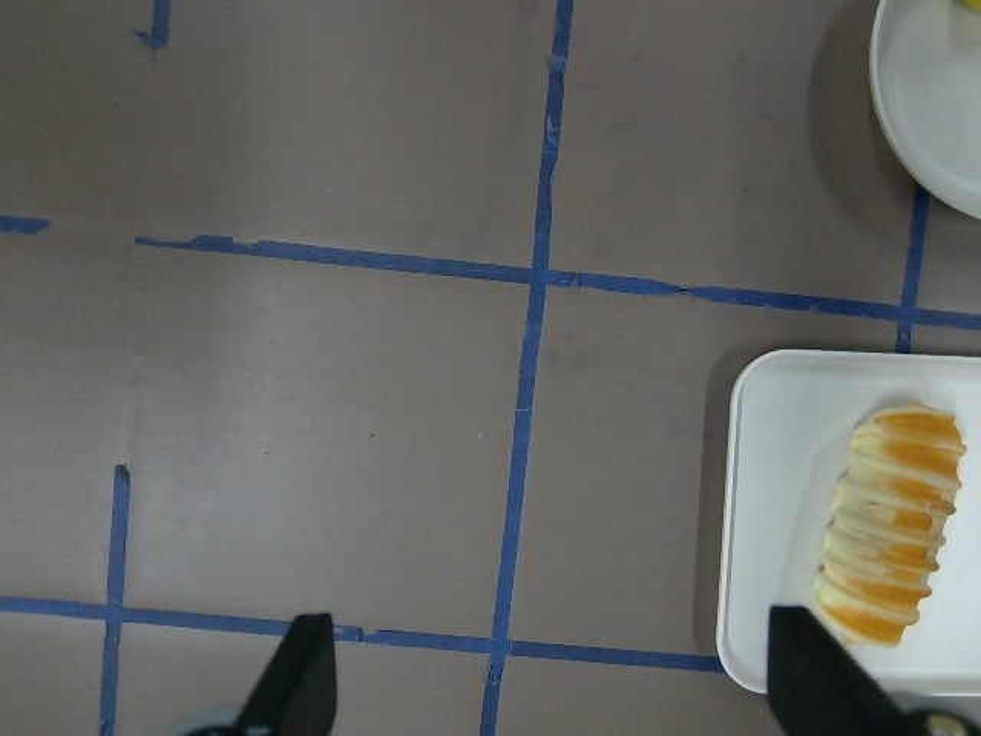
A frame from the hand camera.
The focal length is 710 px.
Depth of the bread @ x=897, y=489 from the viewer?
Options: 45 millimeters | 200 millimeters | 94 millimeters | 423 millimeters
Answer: 423 millimeters
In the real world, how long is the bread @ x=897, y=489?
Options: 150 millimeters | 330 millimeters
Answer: 150 millimeters
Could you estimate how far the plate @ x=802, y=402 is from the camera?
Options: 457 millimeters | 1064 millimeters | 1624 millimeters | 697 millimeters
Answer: 457 millimeters
